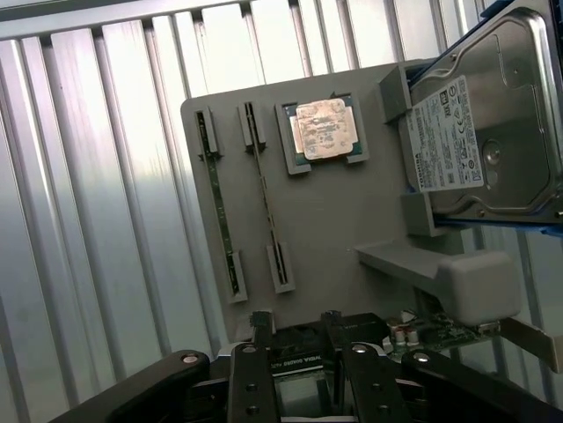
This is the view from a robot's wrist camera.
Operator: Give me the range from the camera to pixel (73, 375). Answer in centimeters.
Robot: Maybe 27.5 centimeters.
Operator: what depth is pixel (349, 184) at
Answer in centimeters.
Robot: 27.9 centimeters or so.
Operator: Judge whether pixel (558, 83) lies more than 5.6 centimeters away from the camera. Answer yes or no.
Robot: yes
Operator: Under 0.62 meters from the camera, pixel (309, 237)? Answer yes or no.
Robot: yes
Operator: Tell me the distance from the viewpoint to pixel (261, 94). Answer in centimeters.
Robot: Maybe 27.4 centimeters.
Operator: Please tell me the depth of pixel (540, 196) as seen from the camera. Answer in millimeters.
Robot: Roughly 155 millimeters from the viewpoint.
